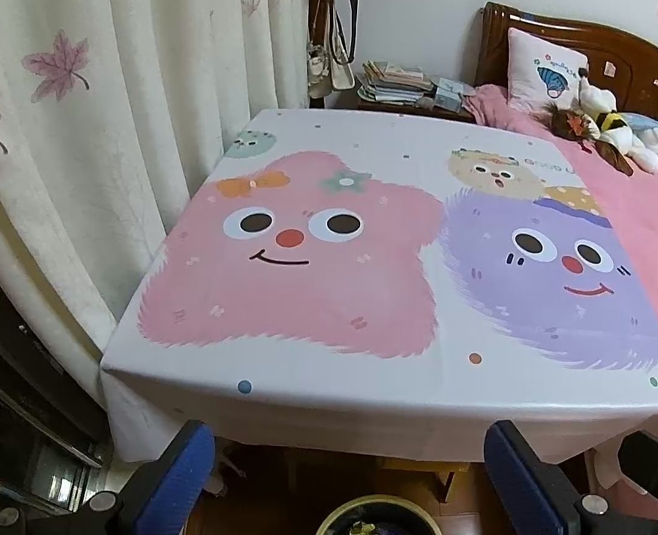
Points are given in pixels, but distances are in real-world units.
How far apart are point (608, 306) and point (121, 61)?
0.64 metres

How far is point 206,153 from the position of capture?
587mm

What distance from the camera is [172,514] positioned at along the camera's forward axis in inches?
3.03

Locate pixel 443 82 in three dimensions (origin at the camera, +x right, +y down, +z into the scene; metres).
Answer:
(0.453, -0.775, 1.368)

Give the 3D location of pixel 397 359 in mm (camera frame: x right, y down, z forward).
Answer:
(62, 83, 330)

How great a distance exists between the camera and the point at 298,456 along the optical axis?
84.5 centimetres

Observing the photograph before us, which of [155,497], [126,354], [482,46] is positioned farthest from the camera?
[482,46]

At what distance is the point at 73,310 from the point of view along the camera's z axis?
0.971ft

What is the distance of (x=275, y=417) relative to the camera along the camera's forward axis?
13.10 inches

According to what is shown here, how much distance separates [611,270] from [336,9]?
1.29 m

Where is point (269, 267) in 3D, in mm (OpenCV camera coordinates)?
(-67, 0, 421)

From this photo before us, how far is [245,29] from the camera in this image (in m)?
0.64

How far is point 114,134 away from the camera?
0.33 meters

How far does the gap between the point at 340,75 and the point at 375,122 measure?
632 millimetres

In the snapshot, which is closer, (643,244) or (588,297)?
(588,297)

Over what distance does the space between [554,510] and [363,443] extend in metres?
0.32

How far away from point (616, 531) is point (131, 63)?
511 mm

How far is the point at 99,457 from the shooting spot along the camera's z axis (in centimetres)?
54.2

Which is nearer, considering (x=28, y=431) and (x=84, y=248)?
(x=84, y=248)

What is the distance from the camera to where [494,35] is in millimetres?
1269

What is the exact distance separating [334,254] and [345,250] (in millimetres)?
15

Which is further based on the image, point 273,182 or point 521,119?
point 521,119

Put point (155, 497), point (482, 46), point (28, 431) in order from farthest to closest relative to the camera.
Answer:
point (482, 46) → point (28, 431) → point (155, 497)
